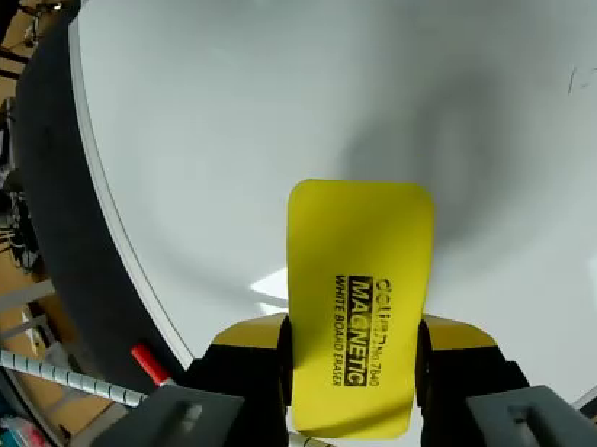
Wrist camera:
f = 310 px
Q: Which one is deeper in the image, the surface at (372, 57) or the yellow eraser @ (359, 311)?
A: the surface at (372, 57)
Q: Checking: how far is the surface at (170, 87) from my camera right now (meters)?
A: ~0.186 meters
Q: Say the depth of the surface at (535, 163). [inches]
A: ~5.5 inches
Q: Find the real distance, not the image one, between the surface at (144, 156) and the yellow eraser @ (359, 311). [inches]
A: ~7.1 inches
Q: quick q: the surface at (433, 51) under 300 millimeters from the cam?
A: yep
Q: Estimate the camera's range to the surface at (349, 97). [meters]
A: ~0.161 meters
